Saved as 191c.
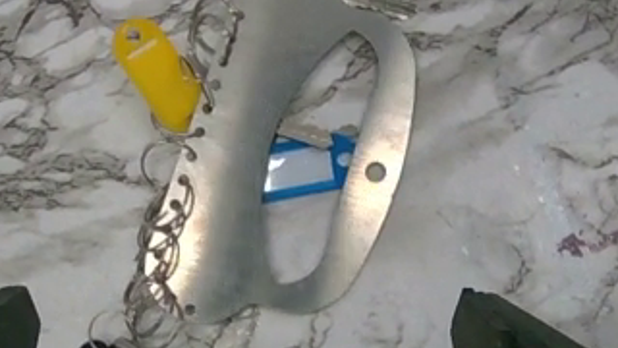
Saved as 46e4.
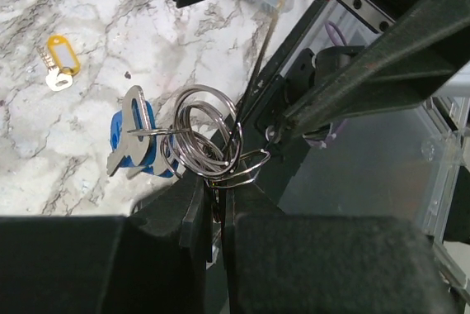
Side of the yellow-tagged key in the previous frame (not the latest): left.
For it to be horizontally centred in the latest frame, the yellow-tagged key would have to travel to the right.
